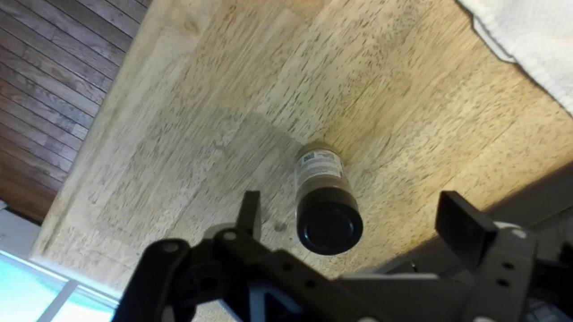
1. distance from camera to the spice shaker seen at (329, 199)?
Approx. 21.2 centimetres
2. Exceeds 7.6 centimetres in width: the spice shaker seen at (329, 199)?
No
